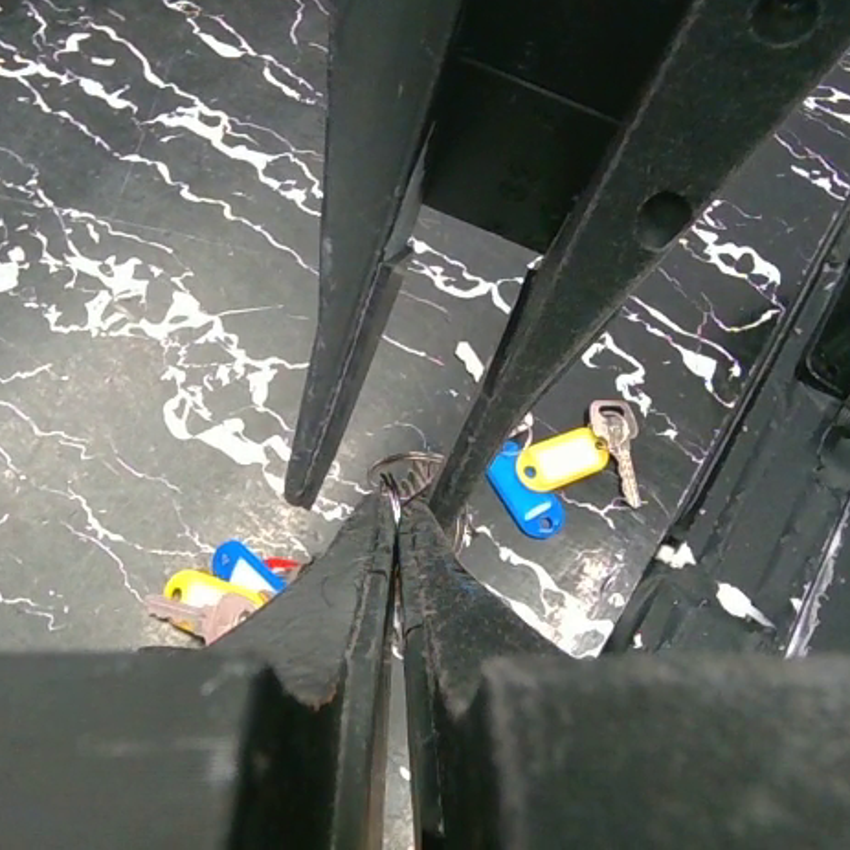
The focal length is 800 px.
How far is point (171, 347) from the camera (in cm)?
36.2
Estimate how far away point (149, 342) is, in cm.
36.1
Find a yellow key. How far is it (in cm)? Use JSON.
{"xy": [570, 456], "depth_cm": 36.8}
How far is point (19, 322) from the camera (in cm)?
35.5
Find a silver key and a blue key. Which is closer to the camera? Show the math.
Silver key: pixel (614, 423), depth ≈ 38.1 cm
Blue key: pixel (241, 570), depth ≈ 30.8 cm
Comparison: 30.8 < 38.1
Answer: blue key
